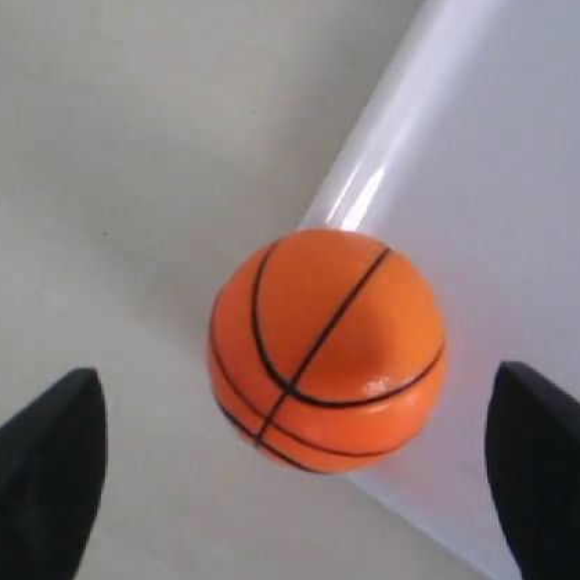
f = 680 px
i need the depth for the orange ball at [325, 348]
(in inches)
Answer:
5.6
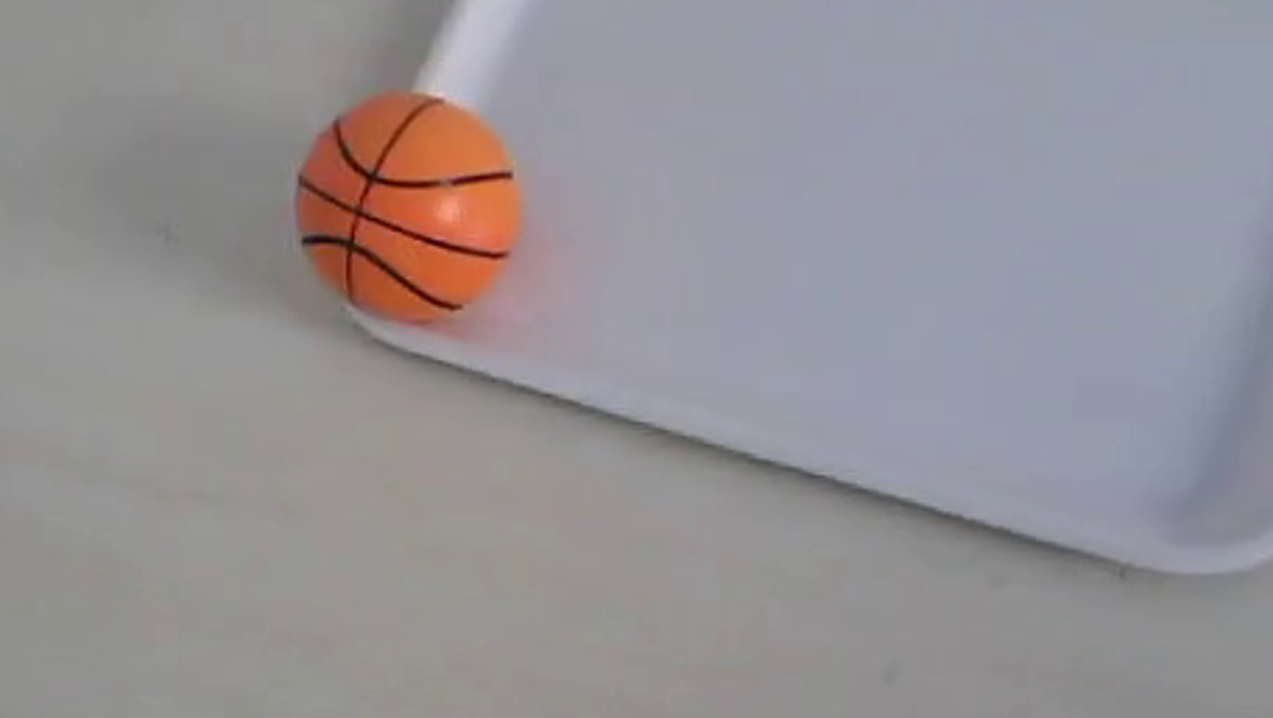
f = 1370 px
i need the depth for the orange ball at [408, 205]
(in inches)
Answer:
13.5
